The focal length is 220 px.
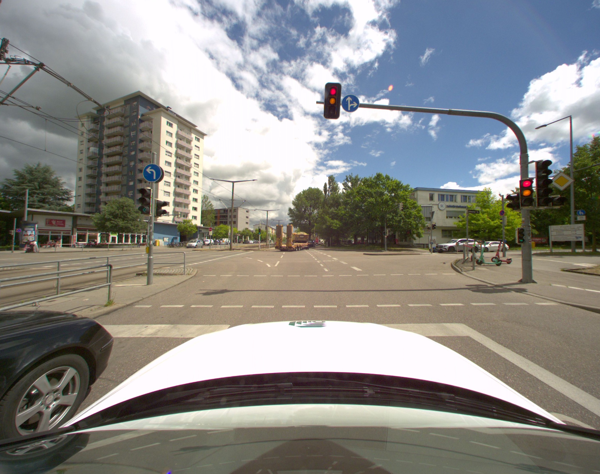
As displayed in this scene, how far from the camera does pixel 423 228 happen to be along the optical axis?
4045cm

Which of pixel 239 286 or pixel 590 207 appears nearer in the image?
pixel 239 286

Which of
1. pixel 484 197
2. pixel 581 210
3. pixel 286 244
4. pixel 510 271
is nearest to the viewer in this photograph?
pixel 510 271

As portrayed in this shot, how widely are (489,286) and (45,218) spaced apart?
60631mm

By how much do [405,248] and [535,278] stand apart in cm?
3100

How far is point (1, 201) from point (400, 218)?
110 ft

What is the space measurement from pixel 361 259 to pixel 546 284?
9903 mm

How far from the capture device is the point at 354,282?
7612 millimetres

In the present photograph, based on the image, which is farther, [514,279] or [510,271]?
[510,271]

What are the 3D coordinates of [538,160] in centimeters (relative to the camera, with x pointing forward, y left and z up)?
(669, -699, 222)

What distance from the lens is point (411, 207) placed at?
122ft

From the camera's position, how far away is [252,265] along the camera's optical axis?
1280cm

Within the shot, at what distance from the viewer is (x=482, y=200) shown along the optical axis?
38.1 metres

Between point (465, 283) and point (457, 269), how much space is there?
319cm

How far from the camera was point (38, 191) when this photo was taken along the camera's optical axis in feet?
170

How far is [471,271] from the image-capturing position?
30.1 feet

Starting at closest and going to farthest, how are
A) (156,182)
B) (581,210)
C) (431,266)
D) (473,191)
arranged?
(156,182) < (431,266) < (581,210) < (473,191)

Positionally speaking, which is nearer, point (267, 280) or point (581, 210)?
point (267, 280)

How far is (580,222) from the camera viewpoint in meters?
16.8

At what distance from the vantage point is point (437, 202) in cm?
4002

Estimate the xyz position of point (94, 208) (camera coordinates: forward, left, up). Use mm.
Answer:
(67008, 62610, 7959)

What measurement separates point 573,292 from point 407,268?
543 cm

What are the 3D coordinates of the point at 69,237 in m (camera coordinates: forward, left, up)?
(41.42, 43.26, -0.40)
